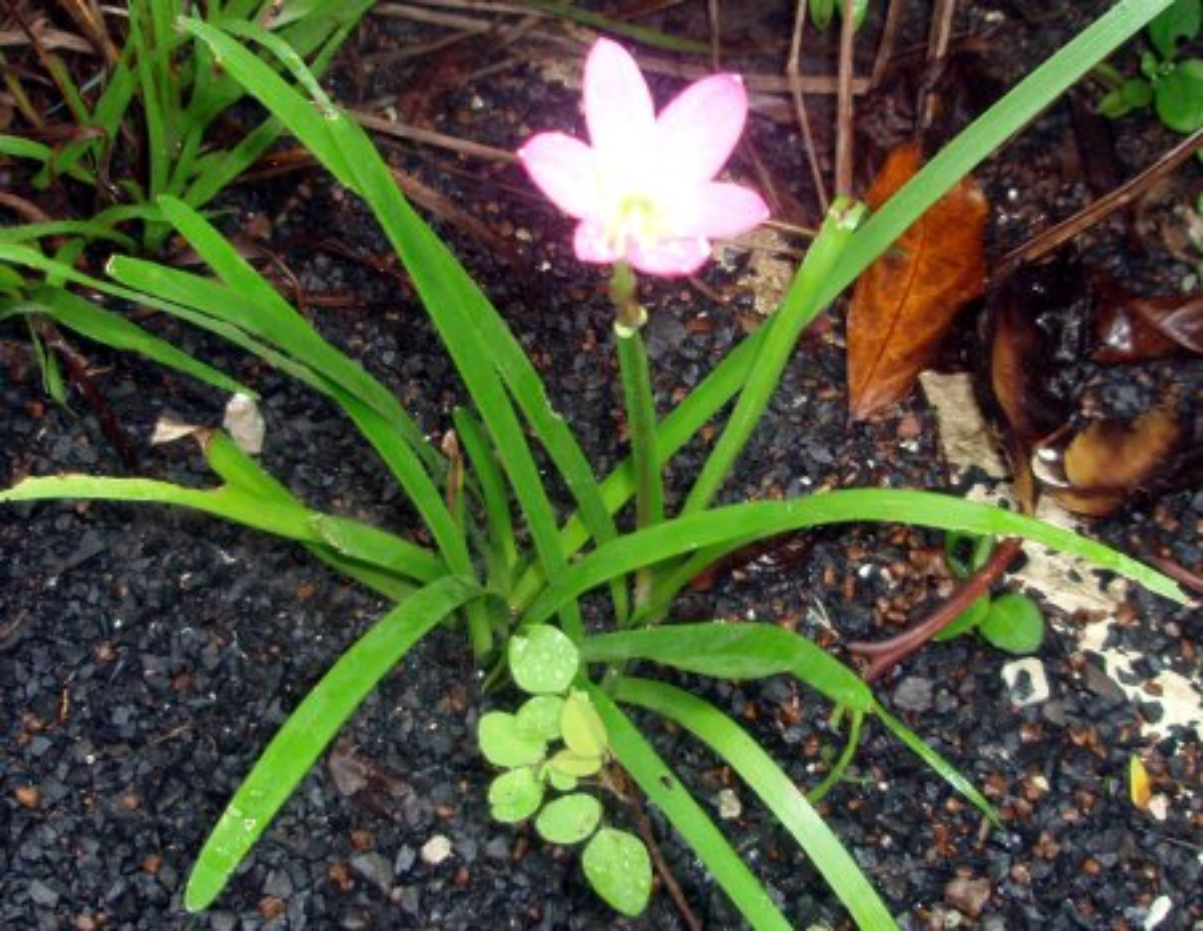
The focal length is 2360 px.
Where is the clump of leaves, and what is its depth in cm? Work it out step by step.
Position in the image: (560, 767)
Endpoints: (512, 639), (624, 913)
Size in the image = √((624 − 512)² + (913 − 639)²) = 296 px
Real size ≈ 5.5 cm
Depth = focal length × real size ÷ size in the image = 2360 × 5.5 ÷ 296 = 43.9 cm
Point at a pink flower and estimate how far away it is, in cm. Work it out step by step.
Position in the image: (648, 168)
Endpoints: (586, 118), (735, 235)
Size in the image = √((735 − 586)² + (235 − 118)²) = 189 px
Real size ≈ 3.2 cm
Depth = focal length × real size ÷ size in the image = 2360 × 3.2 ÷ 189 = 40.0 cm
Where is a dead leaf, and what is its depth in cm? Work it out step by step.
Position in the image: (914, 288)
Endpoints: (863, 418), (964, 179)
Size in the image = √((964 − 863)² + (418 − 179)²) = 259 px
Real size ≈ 6.1 cm
Depth = focal length × real size ÷ size in the image = 2360 × 6.1 ÷ 259 = 55.6 cm
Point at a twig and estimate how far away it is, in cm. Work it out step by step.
Position in the image: (940, 615)
Endpoints: (863, 674), (1020, 546)
Size in the image = √((1020 − 863)² + (674 − 546)²) = 203 px
Real size ≈ 4.4 cm
Depth = focal length × real size ÷ size in the image = 2360 × 4.4 ÷ 203 = 51.2 cm
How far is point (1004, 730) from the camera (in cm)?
51.5
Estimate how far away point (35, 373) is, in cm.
53.6
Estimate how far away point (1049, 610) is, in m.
0.534
